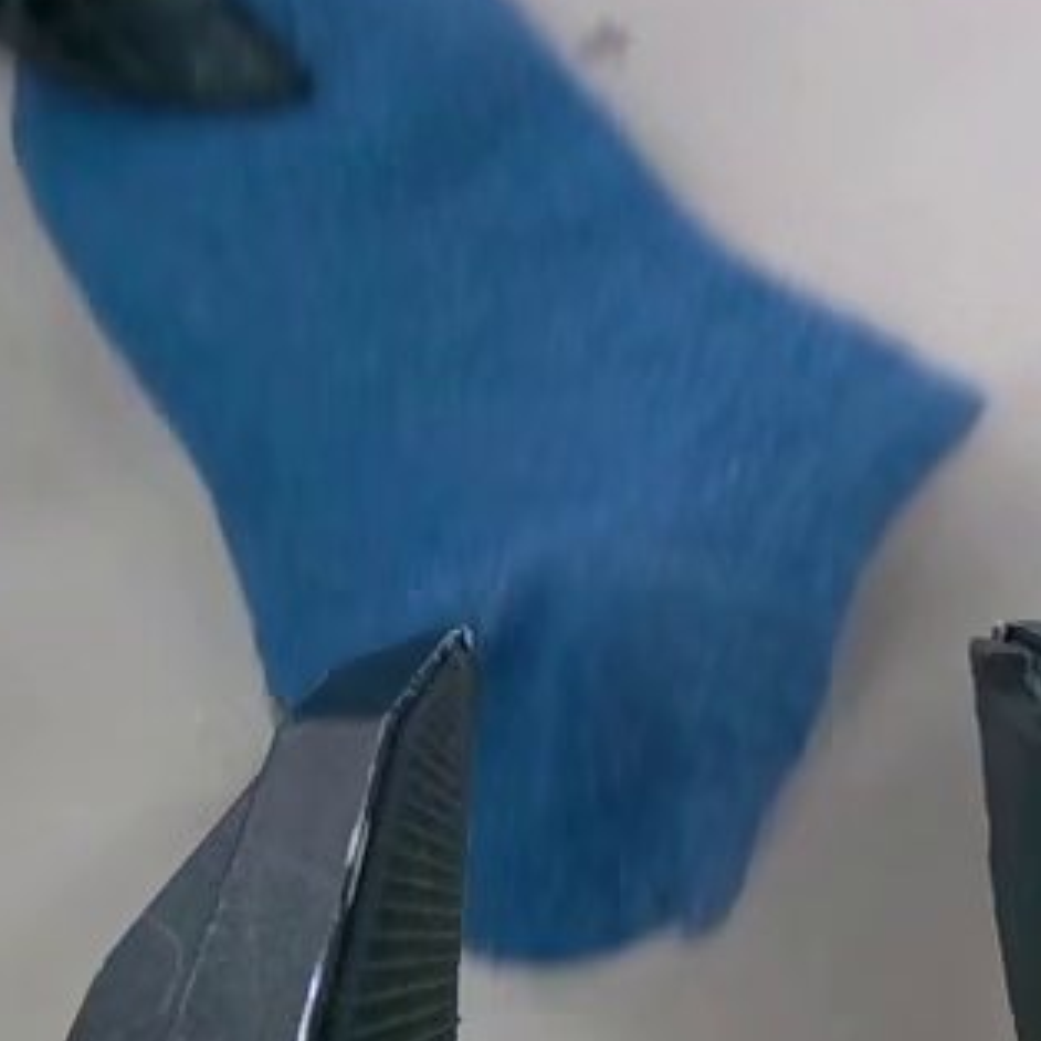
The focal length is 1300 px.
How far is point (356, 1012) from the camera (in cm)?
6.4
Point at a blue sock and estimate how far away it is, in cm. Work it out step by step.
Pixel: (462, 372)
Edges: (256, 635), (653, 175)
Size in pixels = √((653 - 256)² + (635 - 175)²) = 608 px
Real size ≈ 8.4 cm
Depth = focal length · real size / size in pixels = 1300 · 8.4 / 608 = 18.0 cm
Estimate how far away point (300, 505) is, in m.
0.164
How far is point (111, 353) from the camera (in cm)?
19.2
